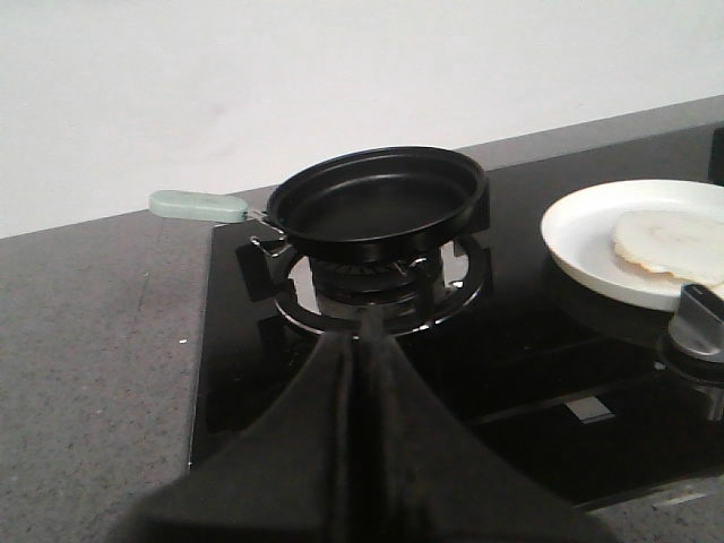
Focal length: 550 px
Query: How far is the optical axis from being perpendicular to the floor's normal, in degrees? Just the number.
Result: 31
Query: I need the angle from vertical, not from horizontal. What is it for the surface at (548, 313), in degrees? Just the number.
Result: 89
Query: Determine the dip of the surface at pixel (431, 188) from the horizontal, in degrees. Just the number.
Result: 21
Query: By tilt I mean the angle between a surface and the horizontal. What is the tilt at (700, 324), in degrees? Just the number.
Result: 88
